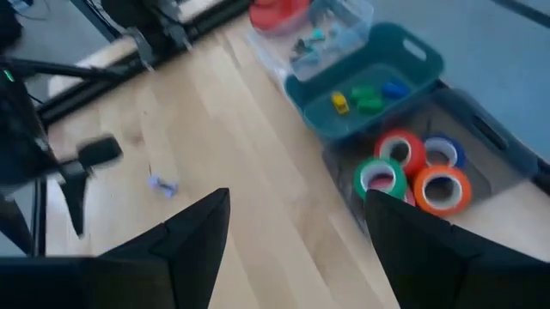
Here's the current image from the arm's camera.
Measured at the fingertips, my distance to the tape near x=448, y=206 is 29.6cm.
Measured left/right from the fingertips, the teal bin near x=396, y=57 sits 19.0cm to the right.
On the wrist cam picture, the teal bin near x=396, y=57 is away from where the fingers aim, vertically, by 4.3cm up.
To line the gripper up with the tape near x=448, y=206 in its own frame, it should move 19.4cm to the right and 11.9cm down.
